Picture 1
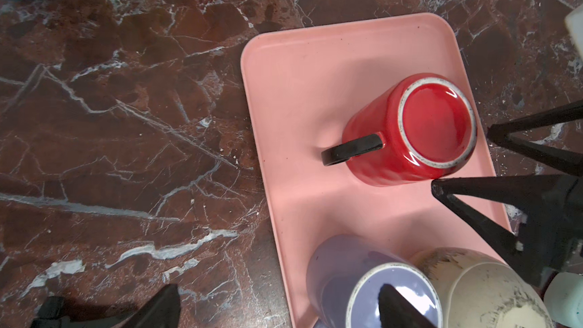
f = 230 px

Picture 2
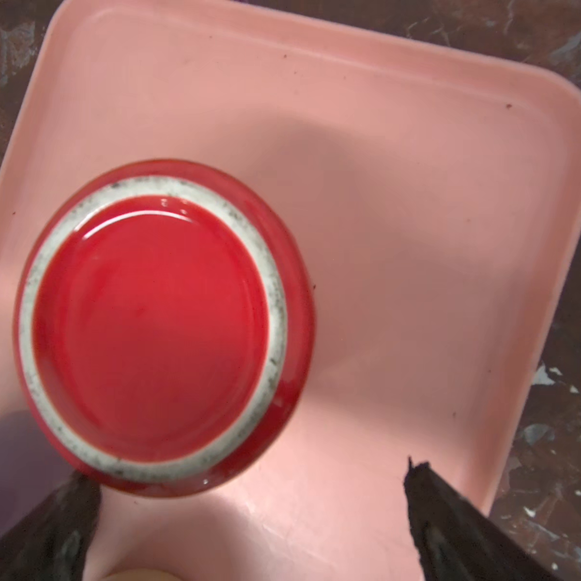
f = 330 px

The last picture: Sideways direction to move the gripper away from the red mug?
right

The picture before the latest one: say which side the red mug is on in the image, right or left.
right

